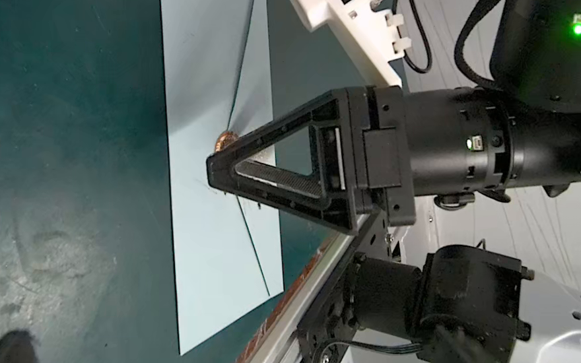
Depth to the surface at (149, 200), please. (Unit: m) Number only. 0.253
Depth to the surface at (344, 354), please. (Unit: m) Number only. 0.477
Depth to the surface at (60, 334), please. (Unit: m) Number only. 0.213
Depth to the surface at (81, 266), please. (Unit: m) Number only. 0.219
